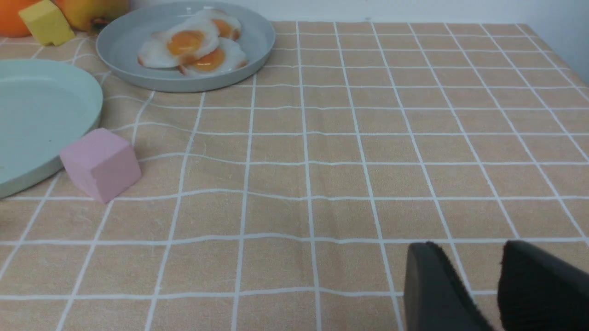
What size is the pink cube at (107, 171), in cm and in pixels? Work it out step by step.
True span ≈ 5.1 cm
Endpoints: (84, 136), (121, 192)
Span in pixels = √((121 - 84)² + (192 - 136)²) = 67 px
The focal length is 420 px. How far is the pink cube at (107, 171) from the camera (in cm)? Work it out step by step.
Distance = focal length × true span / span in pixels = 420 × 5.1 / 67 = 32.0 cm
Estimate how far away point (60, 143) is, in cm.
36.3
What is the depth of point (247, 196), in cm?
32.9
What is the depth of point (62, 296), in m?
0.261
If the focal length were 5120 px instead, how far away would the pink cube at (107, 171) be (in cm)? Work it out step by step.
Distance = focal length × true span / span in pixels = 5120 × 5.1 / 67 = 389.7 cm
